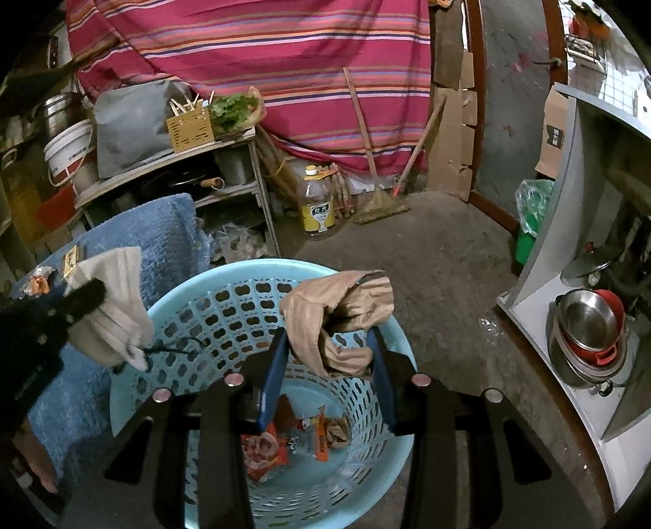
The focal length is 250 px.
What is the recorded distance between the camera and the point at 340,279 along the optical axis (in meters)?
0.12

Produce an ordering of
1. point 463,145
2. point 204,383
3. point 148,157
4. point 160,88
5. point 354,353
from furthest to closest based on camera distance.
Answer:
point 463,145
point 148,157
point 160,88
point 204,383
point 354,353

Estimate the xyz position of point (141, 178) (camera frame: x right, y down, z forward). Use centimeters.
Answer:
(-74.1, -35.5, 75.6)

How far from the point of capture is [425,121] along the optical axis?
1203 mm

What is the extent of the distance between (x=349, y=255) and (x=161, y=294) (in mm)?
859

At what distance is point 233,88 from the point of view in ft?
2.81

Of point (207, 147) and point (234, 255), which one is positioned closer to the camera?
point (207, 147)

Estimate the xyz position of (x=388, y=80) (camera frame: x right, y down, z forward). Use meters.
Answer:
(0.328, -0.984, 1.024)

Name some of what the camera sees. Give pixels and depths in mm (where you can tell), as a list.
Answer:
- brown paper bag (342,309)
- basket (228,280): 247 mm

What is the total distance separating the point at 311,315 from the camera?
10.2cm

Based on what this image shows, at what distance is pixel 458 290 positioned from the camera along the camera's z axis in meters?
0.86

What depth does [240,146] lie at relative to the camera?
74.7 cm

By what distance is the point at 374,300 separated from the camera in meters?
0.12

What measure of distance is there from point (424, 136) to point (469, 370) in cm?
124.7

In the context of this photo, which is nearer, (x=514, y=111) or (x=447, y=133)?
(x=514, y=111)

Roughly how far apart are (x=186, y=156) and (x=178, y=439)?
0.82 metres

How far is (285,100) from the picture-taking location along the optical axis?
3.254 feet

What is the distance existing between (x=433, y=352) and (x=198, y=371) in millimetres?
667
